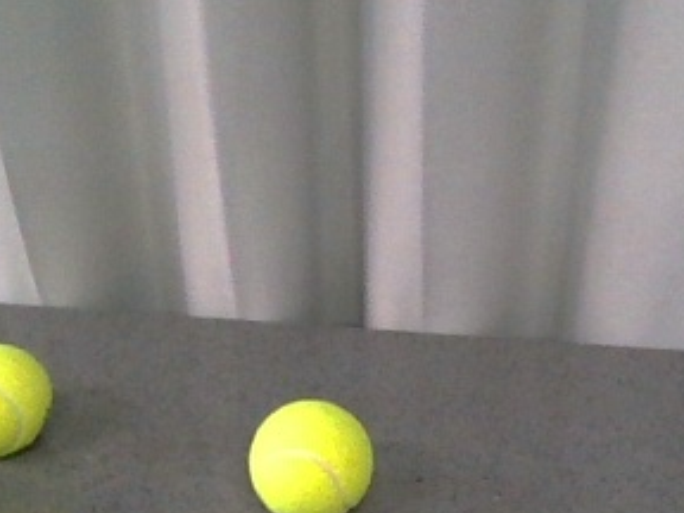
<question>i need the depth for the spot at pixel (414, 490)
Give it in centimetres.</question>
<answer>54.1 centimetres.</answer>
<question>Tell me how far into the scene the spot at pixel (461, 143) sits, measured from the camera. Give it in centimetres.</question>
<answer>64.8 centimetres.</answer>
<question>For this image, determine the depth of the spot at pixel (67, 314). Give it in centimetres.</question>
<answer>74.2 centimetres.</answer>
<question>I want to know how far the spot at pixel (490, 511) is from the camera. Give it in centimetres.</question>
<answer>52.2 centimetres.</answer>
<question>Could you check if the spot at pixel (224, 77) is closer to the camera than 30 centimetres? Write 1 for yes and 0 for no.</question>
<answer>0</answer>
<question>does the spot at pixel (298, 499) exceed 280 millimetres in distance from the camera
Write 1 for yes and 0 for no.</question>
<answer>1</answer>
